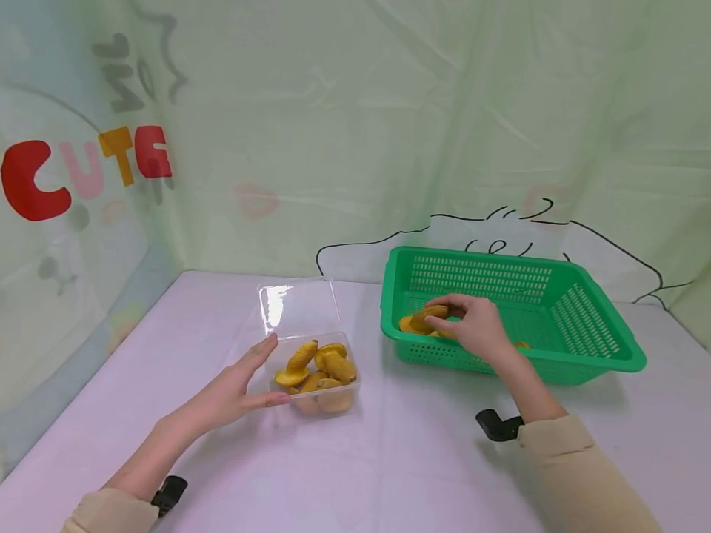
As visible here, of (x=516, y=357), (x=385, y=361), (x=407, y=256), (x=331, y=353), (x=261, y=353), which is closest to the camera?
(x=516, y=357)

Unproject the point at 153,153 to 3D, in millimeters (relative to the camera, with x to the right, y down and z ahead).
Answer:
(-358, -222, 603)

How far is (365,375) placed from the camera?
0.570 m

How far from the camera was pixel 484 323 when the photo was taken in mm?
442

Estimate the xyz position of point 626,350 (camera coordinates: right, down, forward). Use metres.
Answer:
(0.363, 0.125, 0.502)

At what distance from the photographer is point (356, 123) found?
0.550 m

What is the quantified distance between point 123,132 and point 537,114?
0.621 metres

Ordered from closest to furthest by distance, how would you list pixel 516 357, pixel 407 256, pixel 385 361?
pixel 516 357
pixel 385 361
pixel 407 256

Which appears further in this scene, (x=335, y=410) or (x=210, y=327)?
(x=210, y=327)

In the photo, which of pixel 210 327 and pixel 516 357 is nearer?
pixel 516 357

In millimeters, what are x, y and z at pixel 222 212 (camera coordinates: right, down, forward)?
(-262, -118, 680)

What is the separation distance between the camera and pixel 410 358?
561mm

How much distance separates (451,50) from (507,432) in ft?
1.708

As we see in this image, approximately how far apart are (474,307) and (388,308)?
0.451 ft

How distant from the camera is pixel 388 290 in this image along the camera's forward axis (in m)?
0.592

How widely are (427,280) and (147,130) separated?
1.963 ft

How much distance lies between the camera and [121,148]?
0.539 metres

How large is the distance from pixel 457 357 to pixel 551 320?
0.828 feet

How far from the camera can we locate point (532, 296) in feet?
2.352

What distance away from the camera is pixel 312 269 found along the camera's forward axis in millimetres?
761

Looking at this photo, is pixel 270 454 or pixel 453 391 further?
pixel 453 391

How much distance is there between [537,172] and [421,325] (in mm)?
314

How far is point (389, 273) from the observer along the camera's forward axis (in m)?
0.635
